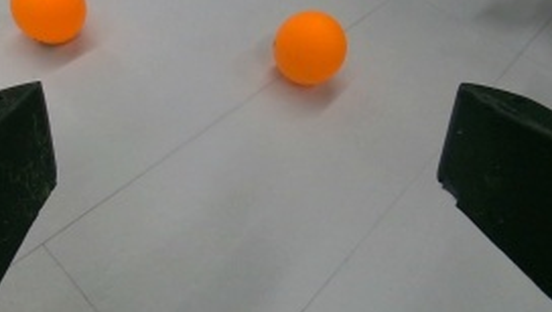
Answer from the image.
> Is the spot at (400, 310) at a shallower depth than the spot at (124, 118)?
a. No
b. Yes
b
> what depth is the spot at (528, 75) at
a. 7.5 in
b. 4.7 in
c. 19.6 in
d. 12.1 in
d
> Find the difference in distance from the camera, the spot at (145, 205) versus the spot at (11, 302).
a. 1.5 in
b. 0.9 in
a
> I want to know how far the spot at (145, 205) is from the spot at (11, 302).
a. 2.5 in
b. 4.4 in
a
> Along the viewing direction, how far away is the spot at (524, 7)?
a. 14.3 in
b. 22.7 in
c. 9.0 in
a
